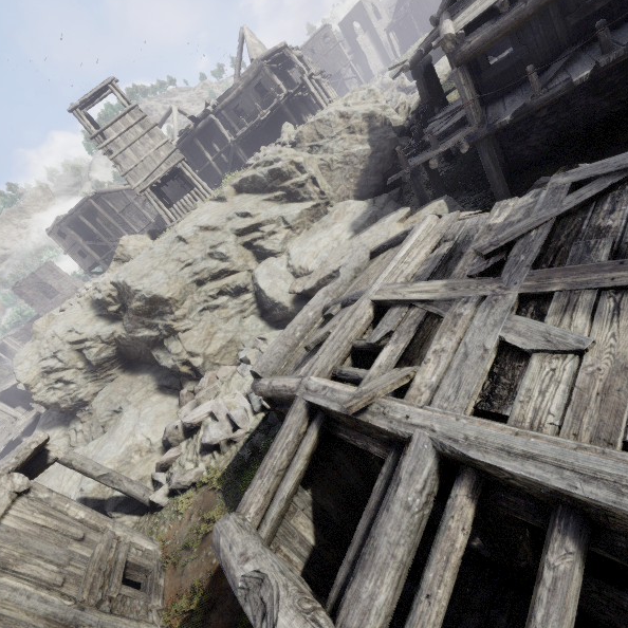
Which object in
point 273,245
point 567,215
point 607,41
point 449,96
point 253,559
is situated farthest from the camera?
point 449,96

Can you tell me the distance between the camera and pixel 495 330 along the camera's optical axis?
3.84 m

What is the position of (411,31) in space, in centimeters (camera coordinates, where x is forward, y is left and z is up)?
(4854, -1422, 4122)

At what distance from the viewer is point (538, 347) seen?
3356 millimetres

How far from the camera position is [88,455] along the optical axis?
14967 millimetres

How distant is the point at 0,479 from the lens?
738 cm

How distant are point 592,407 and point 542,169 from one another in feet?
39.2

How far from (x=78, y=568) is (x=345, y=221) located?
14.6m

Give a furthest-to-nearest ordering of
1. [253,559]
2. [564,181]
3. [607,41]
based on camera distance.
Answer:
[607,41]
[564,181]
[253,559]

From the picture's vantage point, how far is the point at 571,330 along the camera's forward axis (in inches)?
131

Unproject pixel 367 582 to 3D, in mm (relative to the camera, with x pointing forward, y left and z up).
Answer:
(2950, -457, -2294)

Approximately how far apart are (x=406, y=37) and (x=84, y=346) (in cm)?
6012

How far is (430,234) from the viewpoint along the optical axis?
6848 mm

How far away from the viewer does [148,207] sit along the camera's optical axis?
3889 centimetres

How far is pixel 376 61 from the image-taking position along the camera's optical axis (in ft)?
204

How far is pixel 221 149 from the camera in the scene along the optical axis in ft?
85.6

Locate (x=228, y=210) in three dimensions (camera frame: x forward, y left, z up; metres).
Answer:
(16.22, 4.12, 5.00)

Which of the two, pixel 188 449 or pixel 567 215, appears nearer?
pixel 567 215

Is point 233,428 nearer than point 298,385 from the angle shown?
No

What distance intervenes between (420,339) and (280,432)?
95.3 inches

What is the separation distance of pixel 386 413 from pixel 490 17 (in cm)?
1315

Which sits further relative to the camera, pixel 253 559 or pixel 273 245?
pixel 273 245

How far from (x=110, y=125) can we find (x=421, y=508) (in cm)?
2469
